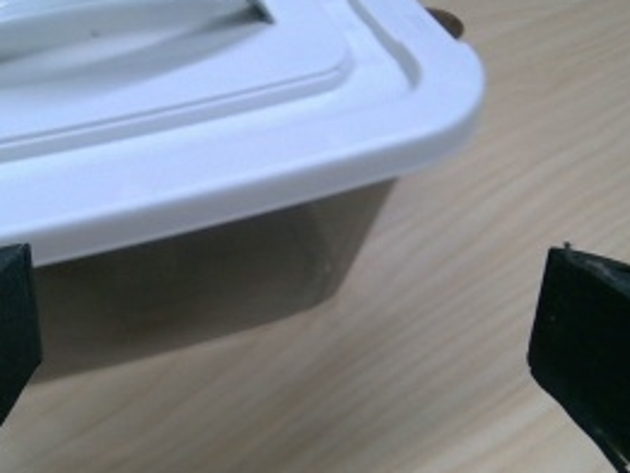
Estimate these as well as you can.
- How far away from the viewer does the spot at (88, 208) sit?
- Roughly 12.9 centimeters
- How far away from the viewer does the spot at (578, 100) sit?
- Roughly 39.2 centimeters
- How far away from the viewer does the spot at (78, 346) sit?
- Roughly 23.3 centimeters
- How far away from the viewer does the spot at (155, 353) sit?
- Roughly 24.4 centimeters
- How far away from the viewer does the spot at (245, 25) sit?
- Roughly 18.4 centimeters
